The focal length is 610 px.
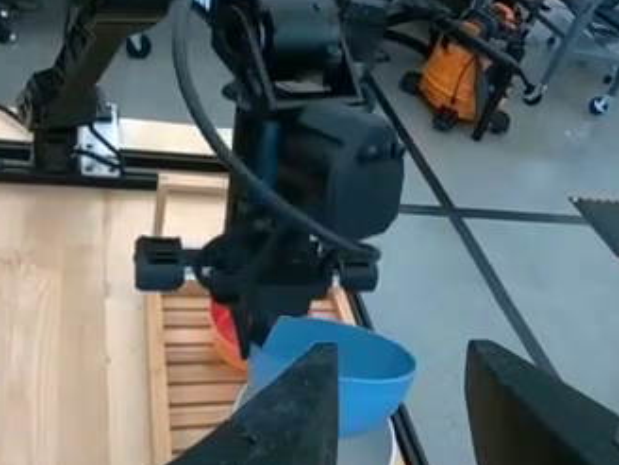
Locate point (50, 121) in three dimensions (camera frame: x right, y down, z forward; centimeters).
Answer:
(-32.6, -13.8, 79.1)

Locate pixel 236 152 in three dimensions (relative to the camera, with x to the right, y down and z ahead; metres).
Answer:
(-0.049, -0.054, 0.420)

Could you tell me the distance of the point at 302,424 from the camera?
7.1 centimetres

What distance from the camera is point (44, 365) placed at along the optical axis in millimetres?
640

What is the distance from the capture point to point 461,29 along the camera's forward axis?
115.39 inches

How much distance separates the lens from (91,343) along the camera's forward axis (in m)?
0.67

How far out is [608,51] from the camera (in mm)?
3767

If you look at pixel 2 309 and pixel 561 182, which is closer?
pixel 2 309

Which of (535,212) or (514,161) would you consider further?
(514,161)

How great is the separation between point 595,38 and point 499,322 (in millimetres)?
2774

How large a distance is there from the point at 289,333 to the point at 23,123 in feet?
1.77

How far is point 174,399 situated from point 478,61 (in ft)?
8.80

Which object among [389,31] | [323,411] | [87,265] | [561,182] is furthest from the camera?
[389,31]

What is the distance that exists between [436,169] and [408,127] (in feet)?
1.17

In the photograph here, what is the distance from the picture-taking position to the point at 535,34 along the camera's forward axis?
388.0 centimetres

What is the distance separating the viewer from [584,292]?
2.40 meters

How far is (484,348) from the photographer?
9.9cm

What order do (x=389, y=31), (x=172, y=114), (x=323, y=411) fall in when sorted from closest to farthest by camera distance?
(x=323, y=411)
(x=172, y=114)
(x=389, y=31)

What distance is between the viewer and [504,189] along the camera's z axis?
2845 mm

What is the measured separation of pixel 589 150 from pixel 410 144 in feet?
3.94

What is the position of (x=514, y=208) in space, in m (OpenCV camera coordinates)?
(0.934, -0.106, 2.733)

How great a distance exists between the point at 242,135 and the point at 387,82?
3138 millimetres

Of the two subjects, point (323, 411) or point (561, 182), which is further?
point (561, 182)
